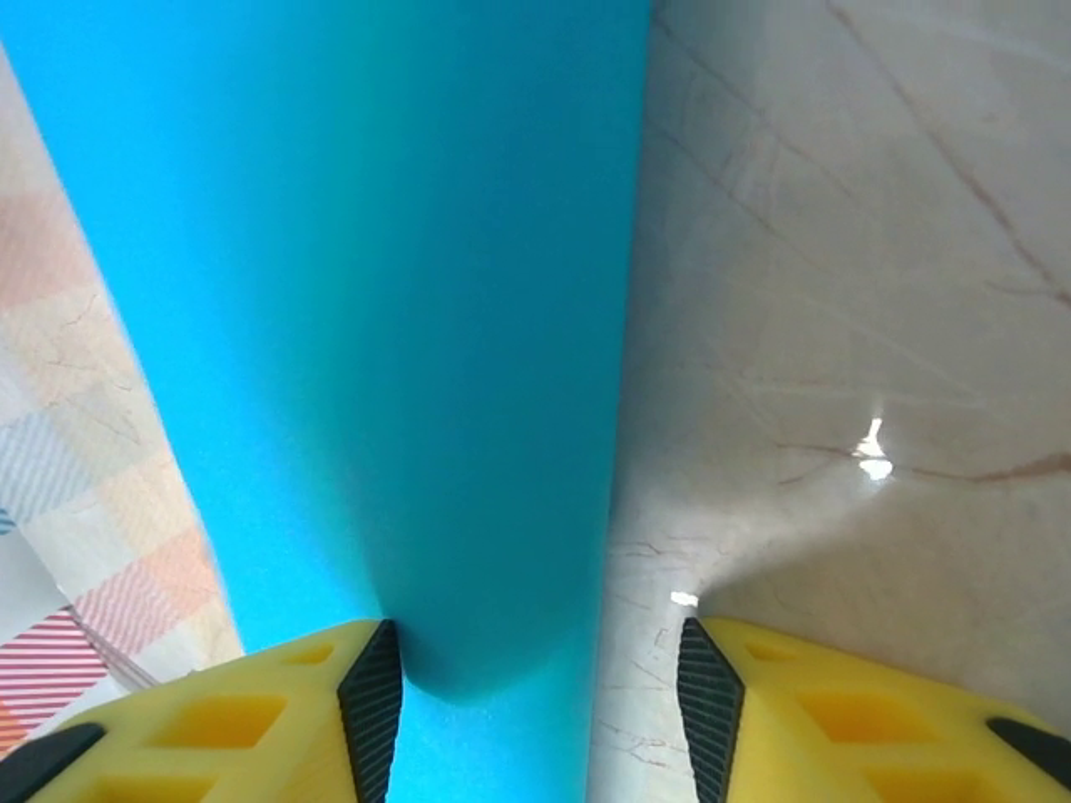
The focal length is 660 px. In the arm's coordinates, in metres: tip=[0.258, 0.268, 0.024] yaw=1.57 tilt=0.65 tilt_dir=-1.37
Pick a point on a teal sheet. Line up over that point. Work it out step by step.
Teal sheet: at (355, 209)
Going straight down, the gripper lands at: (544, 644)
Error right in the image ≈ -0.019 m
Error up in the image ≈ 0.060 m
Image right, in the arm's axes = (cos(yaw), sin(yaw)) = (cos(1.57), sin(1.57)) = (0.001, 1.000)
Image up, in the arm's axes = (-sin(yaw), cos(yaw)) = (-1.000, 0.001)
Move = error right × image right + error up × image up = -0.019 × (0.001, 1.000) + 0.060 × (-1.000, 0.001) = (-0.060, -0.019) m
Target = tip + move = (0.258, 0.268) + (-0.060, -0.019) = (0.198, 0.249) m
Length of the move = √((-0.060)² + (-0.019)²) = 0.063 m
Lined up to begin with (within 0.02 m)? 0.063 ≥ 0.02, so no
